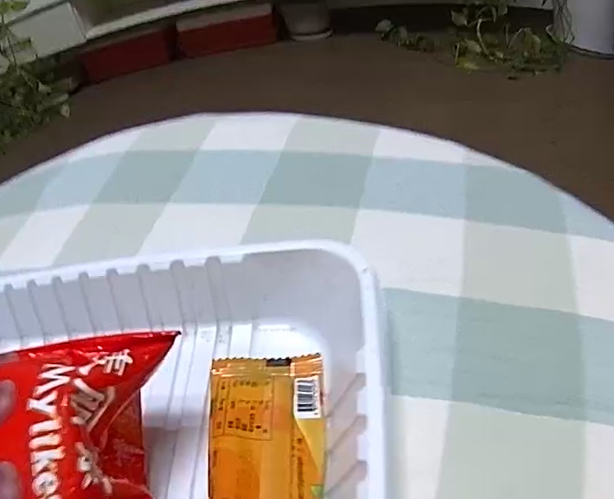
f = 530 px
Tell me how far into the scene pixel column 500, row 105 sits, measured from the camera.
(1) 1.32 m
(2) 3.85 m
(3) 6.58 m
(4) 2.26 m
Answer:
1
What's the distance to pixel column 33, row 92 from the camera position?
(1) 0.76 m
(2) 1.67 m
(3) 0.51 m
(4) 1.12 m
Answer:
2
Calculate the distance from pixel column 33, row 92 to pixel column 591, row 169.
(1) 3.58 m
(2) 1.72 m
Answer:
2
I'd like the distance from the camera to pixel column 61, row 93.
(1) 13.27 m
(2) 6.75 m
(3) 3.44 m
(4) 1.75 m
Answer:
4
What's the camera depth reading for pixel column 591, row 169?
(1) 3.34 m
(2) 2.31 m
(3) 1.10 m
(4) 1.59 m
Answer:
3
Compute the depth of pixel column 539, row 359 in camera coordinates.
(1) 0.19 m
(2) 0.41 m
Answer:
1
